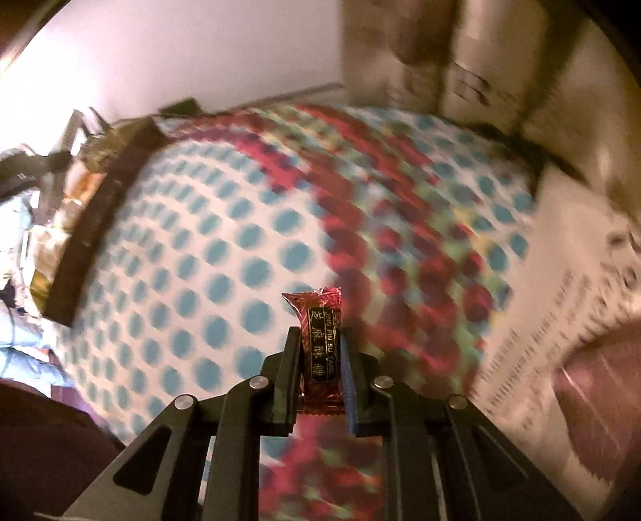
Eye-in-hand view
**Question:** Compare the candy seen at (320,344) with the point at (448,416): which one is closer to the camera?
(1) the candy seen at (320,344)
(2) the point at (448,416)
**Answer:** 2

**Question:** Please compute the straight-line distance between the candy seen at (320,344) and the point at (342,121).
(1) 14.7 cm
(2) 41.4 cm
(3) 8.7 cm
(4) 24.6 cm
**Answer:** 4

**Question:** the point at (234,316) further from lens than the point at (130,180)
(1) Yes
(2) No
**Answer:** 2

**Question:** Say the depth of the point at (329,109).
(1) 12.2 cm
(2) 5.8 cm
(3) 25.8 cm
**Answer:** 3

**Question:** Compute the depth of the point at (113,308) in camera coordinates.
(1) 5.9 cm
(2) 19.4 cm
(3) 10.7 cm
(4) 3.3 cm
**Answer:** 2

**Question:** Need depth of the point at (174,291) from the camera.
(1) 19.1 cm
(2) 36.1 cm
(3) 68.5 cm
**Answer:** 1

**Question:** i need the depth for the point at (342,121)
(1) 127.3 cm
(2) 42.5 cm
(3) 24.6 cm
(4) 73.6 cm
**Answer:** 3

